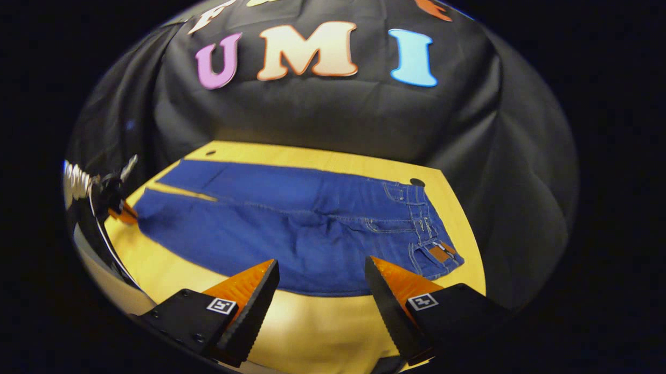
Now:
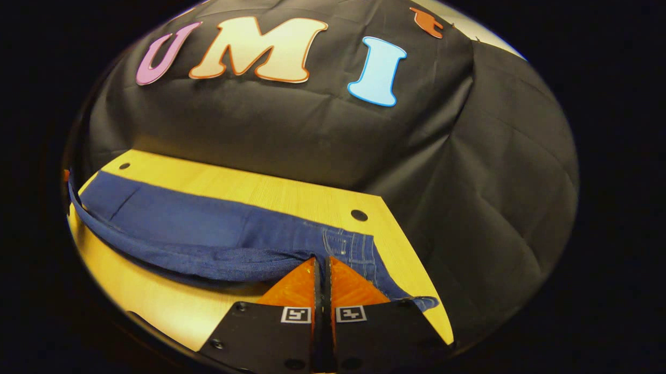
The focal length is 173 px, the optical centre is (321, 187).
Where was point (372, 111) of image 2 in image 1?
[417, 92]
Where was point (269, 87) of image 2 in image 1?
[328, 81]
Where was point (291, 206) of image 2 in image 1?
[359, 174]
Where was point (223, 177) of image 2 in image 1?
[301, 155]
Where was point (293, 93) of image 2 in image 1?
[348, 83]
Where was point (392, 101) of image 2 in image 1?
[433, 82]
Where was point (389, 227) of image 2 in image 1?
[446, 195]
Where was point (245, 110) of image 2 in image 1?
[312, 100]
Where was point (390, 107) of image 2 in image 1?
[433, 87]
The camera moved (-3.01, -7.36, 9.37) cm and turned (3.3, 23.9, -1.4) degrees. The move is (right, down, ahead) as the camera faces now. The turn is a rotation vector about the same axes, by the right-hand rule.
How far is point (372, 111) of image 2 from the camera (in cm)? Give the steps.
In image 1: (417, 92)
Lens distortion: too large to triangulate
Depth ≈ 49.6 cm
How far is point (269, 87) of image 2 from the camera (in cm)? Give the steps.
In image 1: (328, 81)
Lens distortion: too large to triangulate
Depth ≈ 41.2 cm
